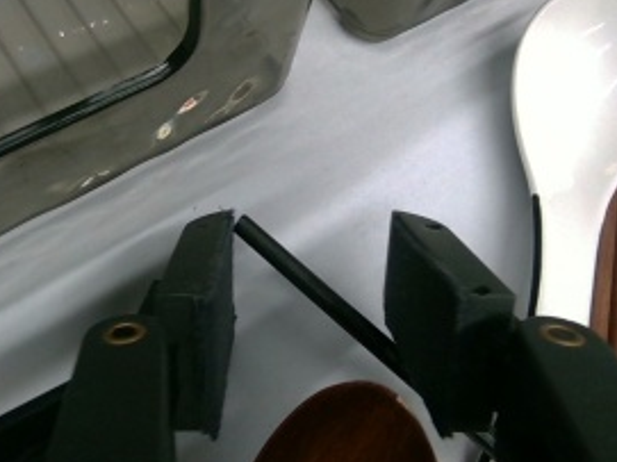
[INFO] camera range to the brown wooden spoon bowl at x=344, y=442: 9 centimetres.
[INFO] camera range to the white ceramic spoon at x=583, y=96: 14 centimetres.
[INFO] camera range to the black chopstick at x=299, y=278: 12 centimetres.
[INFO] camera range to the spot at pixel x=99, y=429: 5 centimetres.
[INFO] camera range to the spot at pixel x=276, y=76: 12 centimetres.
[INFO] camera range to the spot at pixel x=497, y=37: 16 centimetres.
